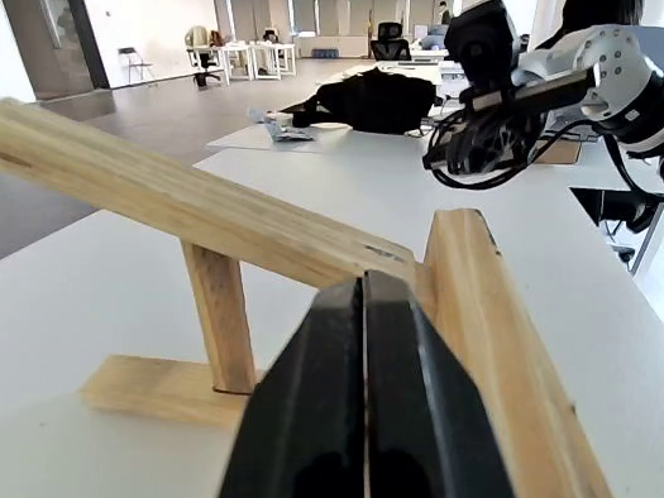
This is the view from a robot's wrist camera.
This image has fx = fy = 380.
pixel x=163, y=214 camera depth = 16.5cm
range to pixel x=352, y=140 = 102.0cm
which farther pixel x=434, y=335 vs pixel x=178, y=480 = pixel x=178, y=480
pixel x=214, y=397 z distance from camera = 25.9cm
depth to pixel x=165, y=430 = 24.9cm
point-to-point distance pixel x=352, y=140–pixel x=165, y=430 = 88.5cm
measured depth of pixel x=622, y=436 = 23.7cm
